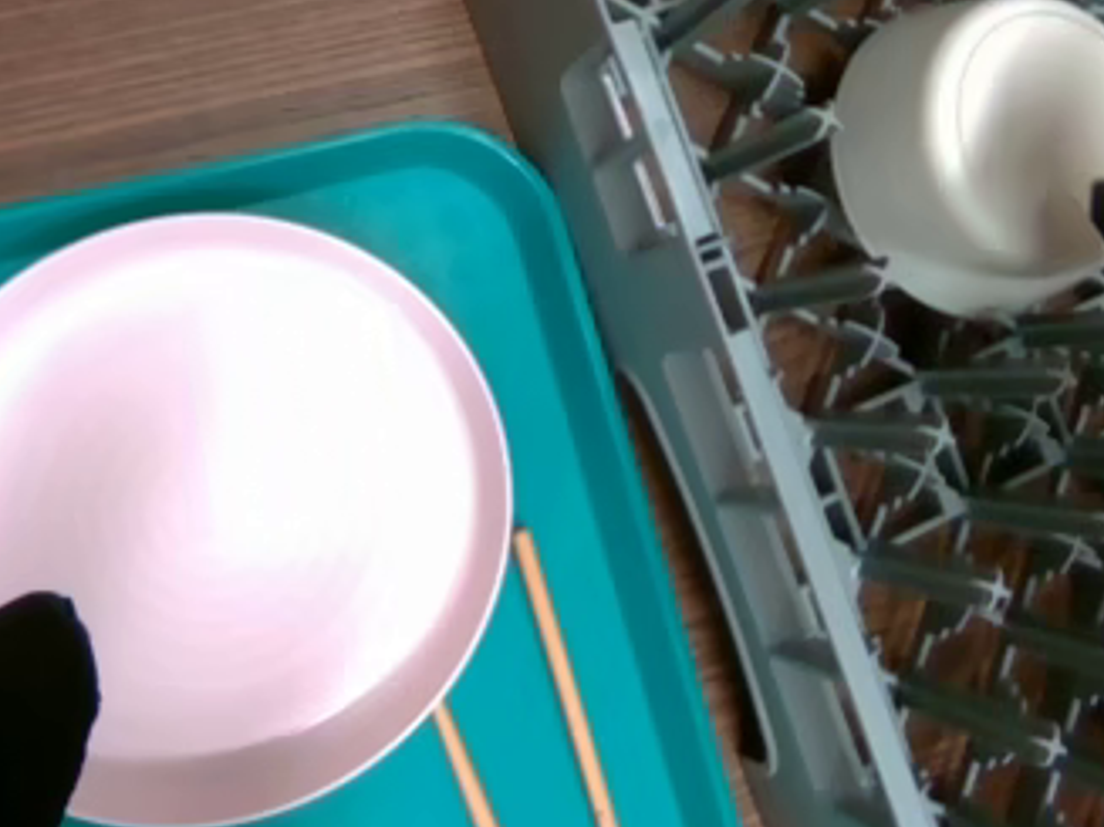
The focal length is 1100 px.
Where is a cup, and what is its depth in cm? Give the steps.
Pixel: (994, 109)
Edges: (976, 4), (1022, 304)
Apparent size = sqrt((1022 - 976)^2 + (304 - 4)^2) = 304 px
True size ≈ 10.2 cm
Distance = focal length * true size / apparent size = 1100 * 10.2 / 304 = 36.9 cm
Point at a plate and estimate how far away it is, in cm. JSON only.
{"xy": [197, 450], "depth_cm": 35.2}
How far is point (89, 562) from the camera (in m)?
0.34
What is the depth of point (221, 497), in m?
0.35
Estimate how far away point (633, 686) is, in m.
0.39
